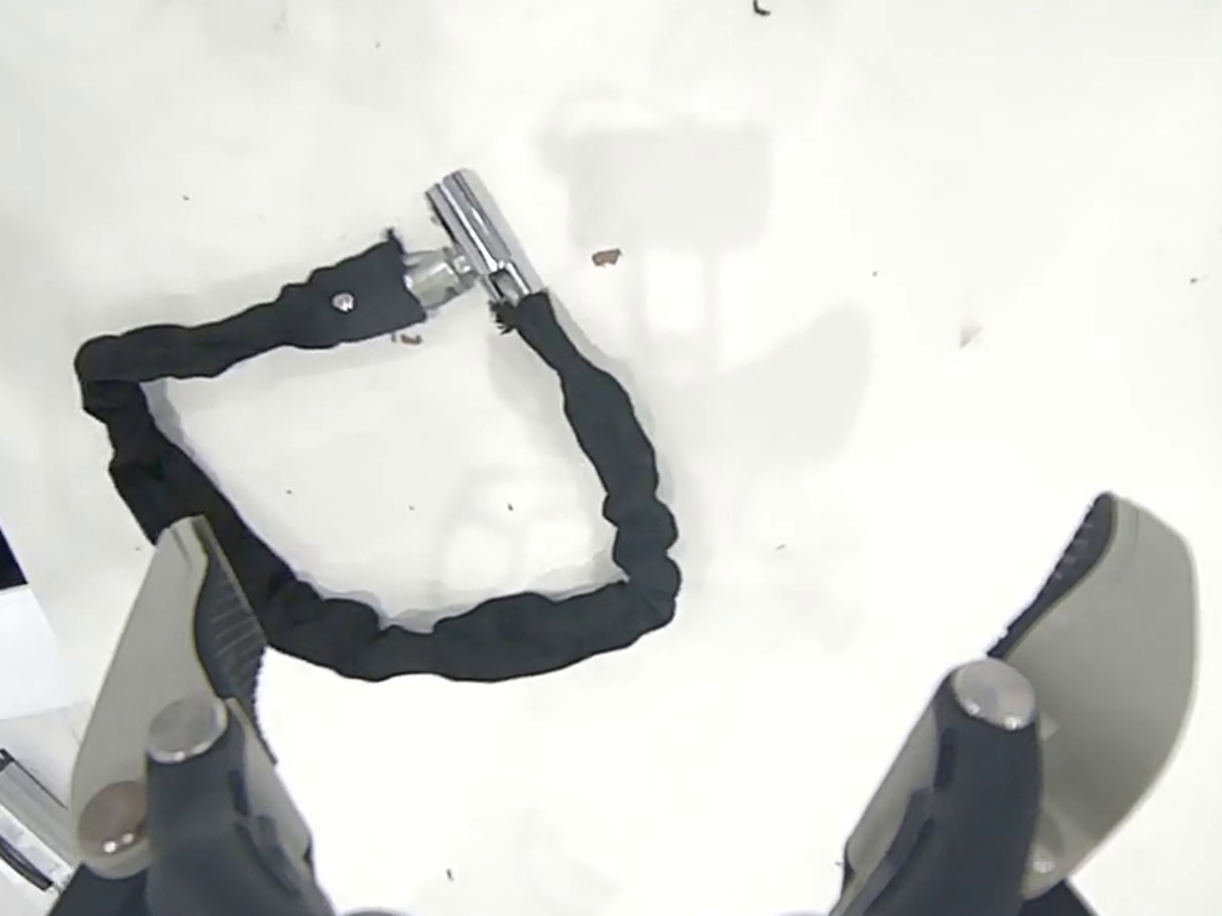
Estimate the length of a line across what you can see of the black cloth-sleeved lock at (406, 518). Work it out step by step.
True size ~ 17.1 cm
Edge pixels: (299, 282), (481, 681)
Size in the image = sqrt((481 - 299)**2 + (681 - 282)**2) = 439 px
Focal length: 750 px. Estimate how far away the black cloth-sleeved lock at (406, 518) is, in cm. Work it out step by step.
Depth = focal length * true size / size in the image = 750 * 17.1 / 439 = 29.2 cm
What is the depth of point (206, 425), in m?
0.303
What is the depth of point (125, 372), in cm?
27.2
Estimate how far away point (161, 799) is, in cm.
7.8
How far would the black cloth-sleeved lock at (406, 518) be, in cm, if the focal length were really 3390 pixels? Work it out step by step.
Depth = focal length * true size / size in the image = 3390 * 17.1 / 439 = 132.0 cm
